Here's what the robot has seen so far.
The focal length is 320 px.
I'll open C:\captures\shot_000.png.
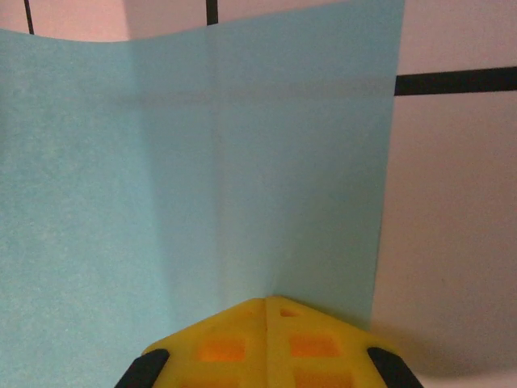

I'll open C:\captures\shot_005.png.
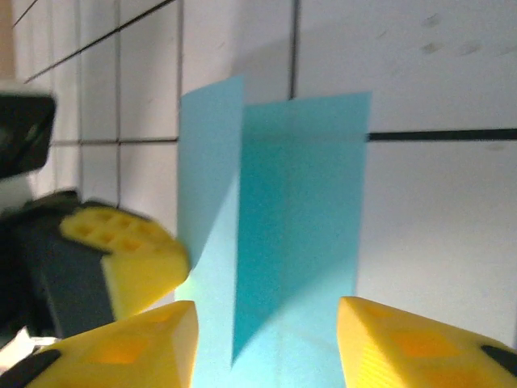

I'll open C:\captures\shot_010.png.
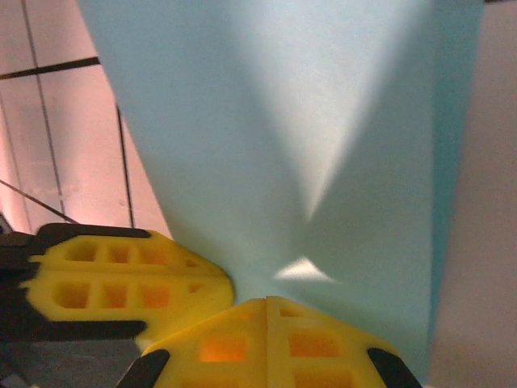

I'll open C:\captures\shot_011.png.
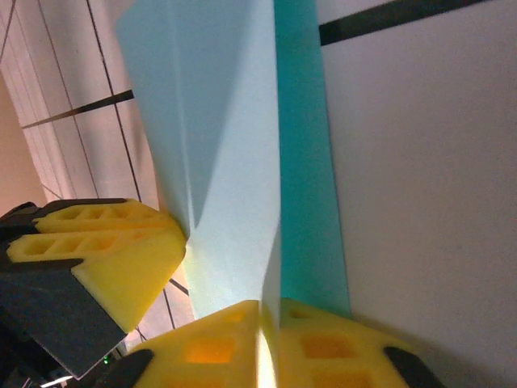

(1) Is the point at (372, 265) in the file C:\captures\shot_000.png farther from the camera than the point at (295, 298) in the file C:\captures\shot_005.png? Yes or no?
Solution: No
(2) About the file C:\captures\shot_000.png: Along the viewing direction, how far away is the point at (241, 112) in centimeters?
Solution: 8.5
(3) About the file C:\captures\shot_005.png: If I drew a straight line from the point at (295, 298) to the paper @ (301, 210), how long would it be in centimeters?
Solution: 4.6
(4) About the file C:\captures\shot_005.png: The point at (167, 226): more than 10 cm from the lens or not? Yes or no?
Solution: Yes
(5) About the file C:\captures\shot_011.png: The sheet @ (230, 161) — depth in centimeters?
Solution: 9.6
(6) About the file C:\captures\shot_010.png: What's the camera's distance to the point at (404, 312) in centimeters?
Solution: 8.2
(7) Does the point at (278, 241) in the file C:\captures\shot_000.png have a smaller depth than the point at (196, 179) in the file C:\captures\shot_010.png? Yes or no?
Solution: Yes
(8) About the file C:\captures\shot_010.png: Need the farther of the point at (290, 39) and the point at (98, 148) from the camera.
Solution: point at (98, 148)
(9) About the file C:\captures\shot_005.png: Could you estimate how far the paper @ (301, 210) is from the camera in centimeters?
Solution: 16.1
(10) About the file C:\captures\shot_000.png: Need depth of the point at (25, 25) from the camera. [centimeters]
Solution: 13.5
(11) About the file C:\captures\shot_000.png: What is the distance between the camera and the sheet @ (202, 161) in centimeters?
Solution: 9.6
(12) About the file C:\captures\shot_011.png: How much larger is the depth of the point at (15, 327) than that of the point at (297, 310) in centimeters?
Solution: 3.9
